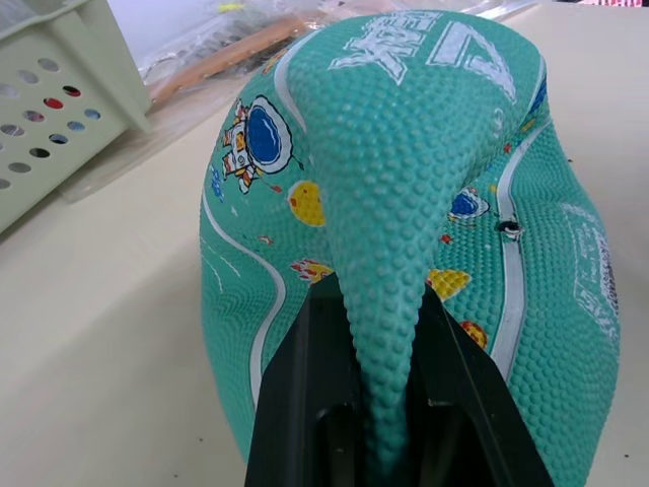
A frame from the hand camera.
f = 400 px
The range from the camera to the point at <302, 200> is 0.109 m.
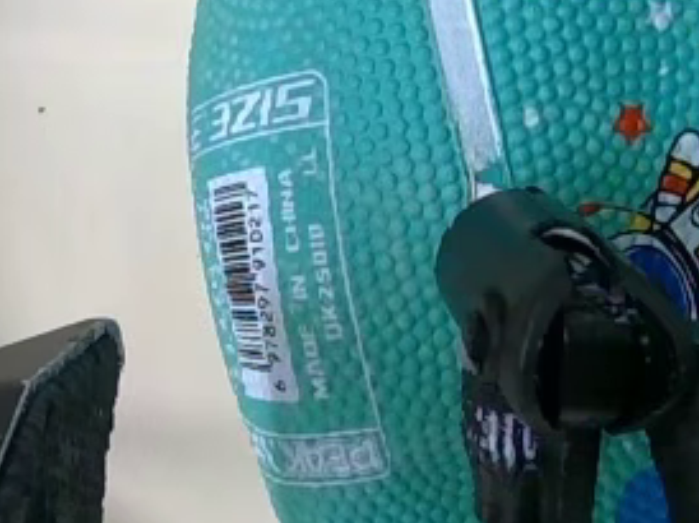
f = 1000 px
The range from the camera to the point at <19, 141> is 0.203 m.
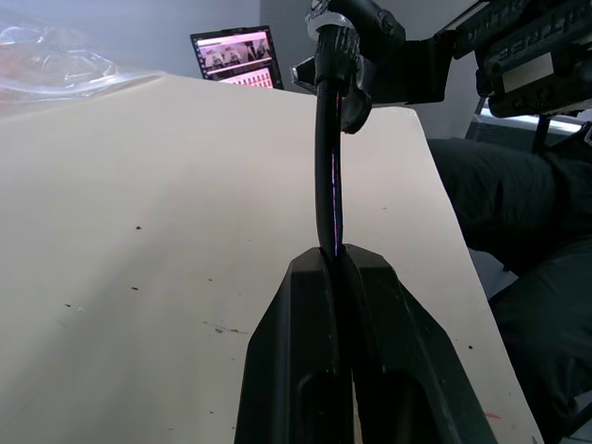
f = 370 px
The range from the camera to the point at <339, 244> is 0.094 m.
